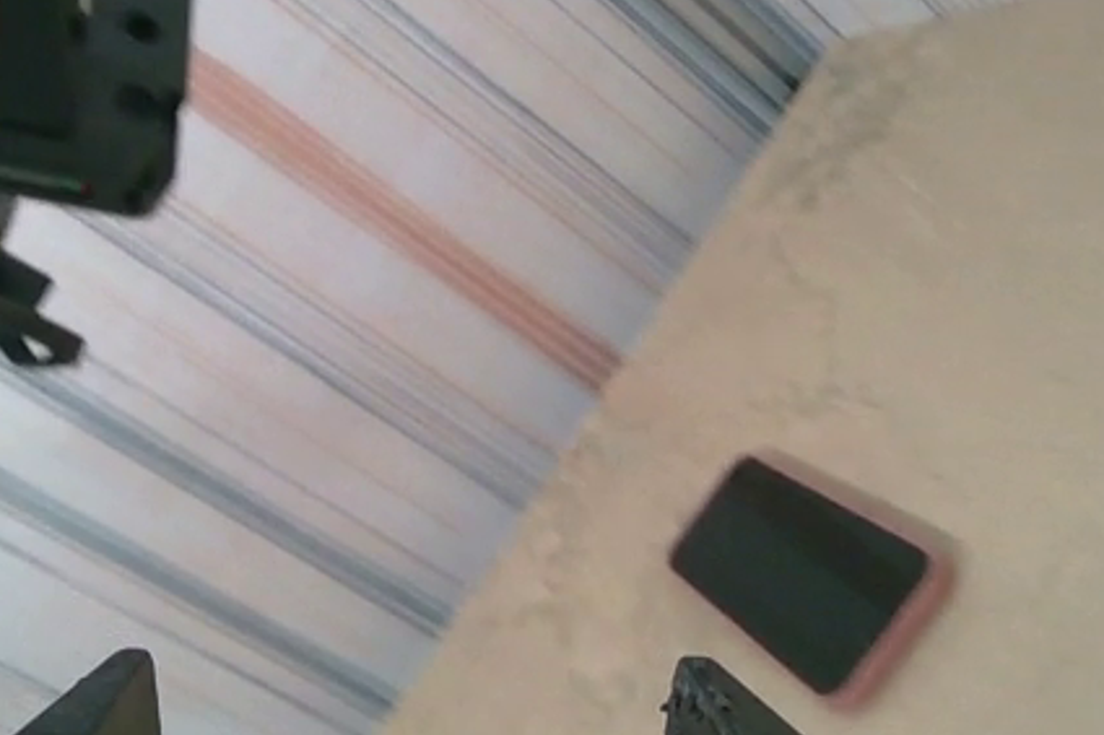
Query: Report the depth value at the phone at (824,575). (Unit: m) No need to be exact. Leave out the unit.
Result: 0.43
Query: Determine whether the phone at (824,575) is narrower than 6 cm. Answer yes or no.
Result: no
